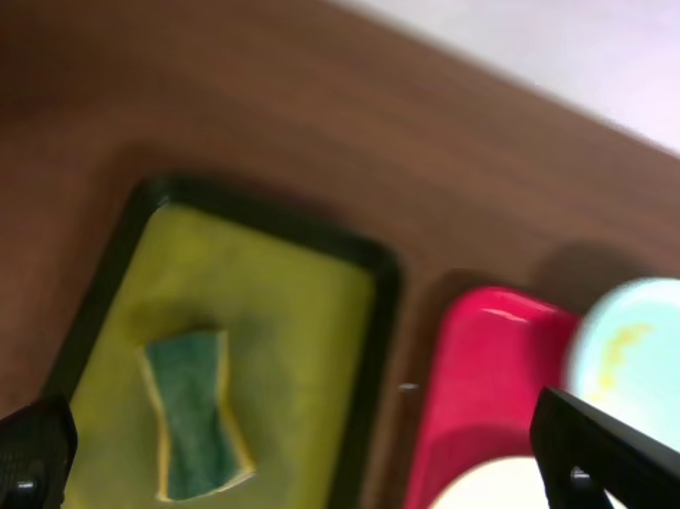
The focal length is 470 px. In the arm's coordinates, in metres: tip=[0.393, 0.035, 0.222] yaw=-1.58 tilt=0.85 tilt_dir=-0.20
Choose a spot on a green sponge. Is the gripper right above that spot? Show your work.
Green sponge: pixel (205, 459)
Where the gripper would land: (232, 426)
Offset right in the image: about -0.015 m
Offset up in the image: about -0.018 m
Image right, in the arm's axes = (cos(yaw), sin(yaw)) = (cos(-1.58), sin(-1.58)) = (-0.009, -1.000)
Image up, in the arm's axes = (-sin(yaw), cos(yaw)) = (1.000, -0.009)
Move = offset right * image right + offset up * image up = -0.015 * (-0.009, -1.000) + (-0.018) * (1.000, -0.009) = (-0.018, 0.015) m
Target = tip + move = (0.393, 0.035) + (-0.018, 0.015) = (0.375, 0.050) m
Distance to move = sqrt((-0.018)^2 + 0.015^2) = 0.023 m
Lined up (within 0.02 m)? 0.023 >= 0.02, so no
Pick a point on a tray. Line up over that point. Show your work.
Tray: pixel (508, 331)
Where the gripper would land: (232, 426)
Offset right in the image: about 0.212 m
Offset up in the image: about 0.073 m
Image right, in the arm's axes = (cos(yaw), sin(yaw)) = (cos(-1.58), sin(-1.58)) = (-0.009, -1.000)
Image up, in the arm's axes = (-sin(yaw), cos(yaw)) = (1.000, -0.009)
Move = offset right * image right + offset up * image up = 0.212 * (-0.009, -1.000) + 0.073 * (1.000, -0.009) = (0.071, -0.213) m
Target = tip + move = (0.393, 0.035) + (0.071, -0.213) = (0.464, -0.178) m
Distance to move = sqrt(0.071^2 + (-0.213)^2) = 0.225 m
Lined up to begin with (within 0.02 m)? 0.225 >= 0.02, so no
